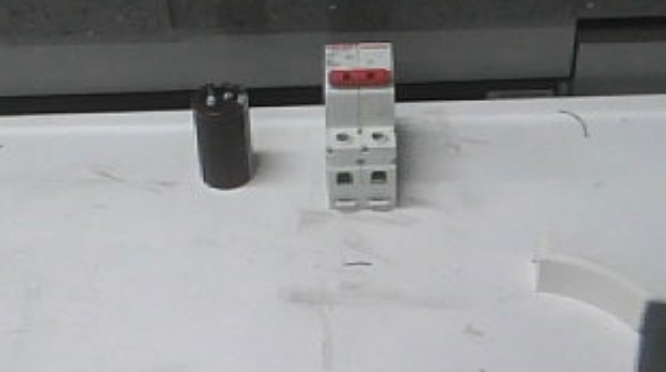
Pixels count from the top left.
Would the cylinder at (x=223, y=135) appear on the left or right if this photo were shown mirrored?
right

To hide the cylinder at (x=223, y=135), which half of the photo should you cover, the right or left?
left

